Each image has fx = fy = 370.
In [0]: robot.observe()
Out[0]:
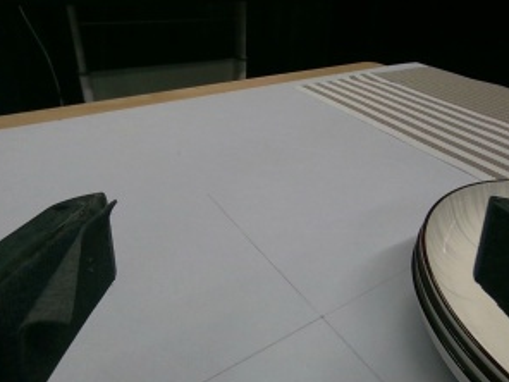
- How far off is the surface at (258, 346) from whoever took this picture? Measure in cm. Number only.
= 18.5
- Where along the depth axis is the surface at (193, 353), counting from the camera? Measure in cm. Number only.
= 18.0
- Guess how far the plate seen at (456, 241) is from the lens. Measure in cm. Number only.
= 21.2
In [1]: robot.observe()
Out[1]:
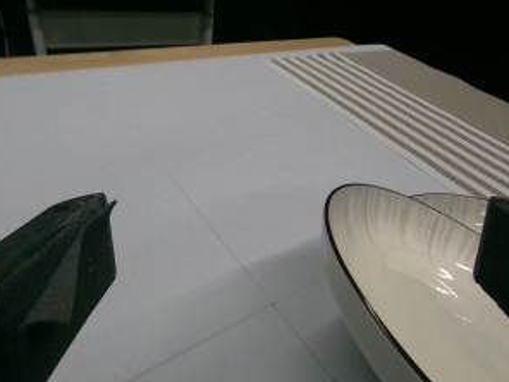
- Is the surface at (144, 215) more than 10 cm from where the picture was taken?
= Yes.
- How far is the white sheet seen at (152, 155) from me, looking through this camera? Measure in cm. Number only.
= 30.8
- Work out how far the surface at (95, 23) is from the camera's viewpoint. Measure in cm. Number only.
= 148.0
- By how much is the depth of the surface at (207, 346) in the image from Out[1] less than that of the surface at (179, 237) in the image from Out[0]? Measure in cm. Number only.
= 6.0
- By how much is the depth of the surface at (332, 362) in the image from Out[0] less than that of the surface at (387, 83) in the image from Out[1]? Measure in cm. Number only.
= 33.7
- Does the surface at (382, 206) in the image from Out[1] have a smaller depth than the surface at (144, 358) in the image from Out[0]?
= No.
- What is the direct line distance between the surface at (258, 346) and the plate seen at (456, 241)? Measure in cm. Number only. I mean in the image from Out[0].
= 12.7
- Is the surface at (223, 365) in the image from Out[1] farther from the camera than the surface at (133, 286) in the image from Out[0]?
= No.
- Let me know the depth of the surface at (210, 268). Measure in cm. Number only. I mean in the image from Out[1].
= 22.8
